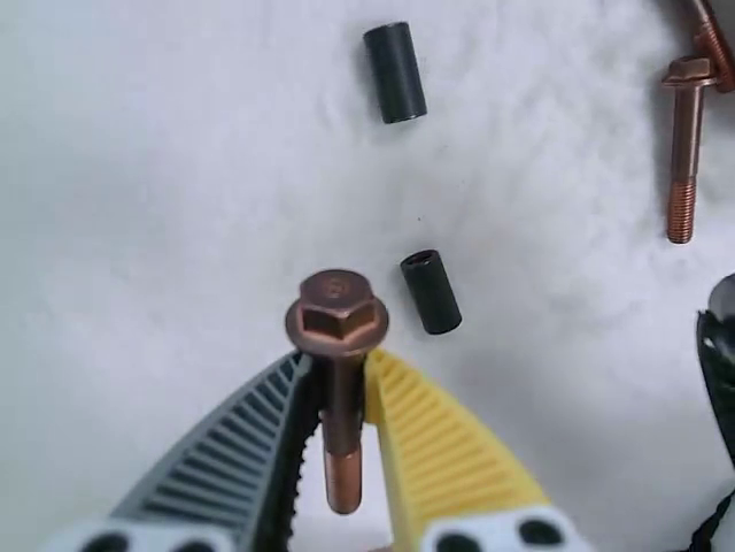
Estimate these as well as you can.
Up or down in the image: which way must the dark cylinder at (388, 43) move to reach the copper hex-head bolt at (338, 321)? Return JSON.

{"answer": "down"}

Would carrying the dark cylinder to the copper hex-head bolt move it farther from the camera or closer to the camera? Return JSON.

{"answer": "closer"}

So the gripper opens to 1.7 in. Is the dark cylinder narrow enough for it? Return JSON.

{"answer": true}

